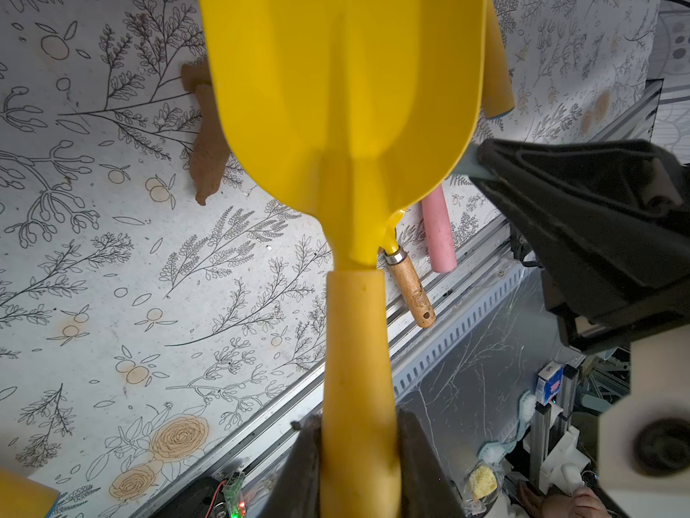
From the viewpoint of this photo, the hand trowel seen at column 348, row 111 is 8.5 centimetres away.
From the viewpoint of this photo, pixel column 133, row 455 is 21.7 centimetres away.
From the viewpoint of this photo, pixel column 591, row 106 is 39.0 centimetres away.
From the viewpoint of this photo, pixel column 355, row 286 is 7.8 centimetres away.
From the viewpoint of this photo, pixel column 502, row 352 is 47.6 centimetres away.
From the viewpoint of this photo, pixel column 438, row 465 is 7.2 centimetres away.
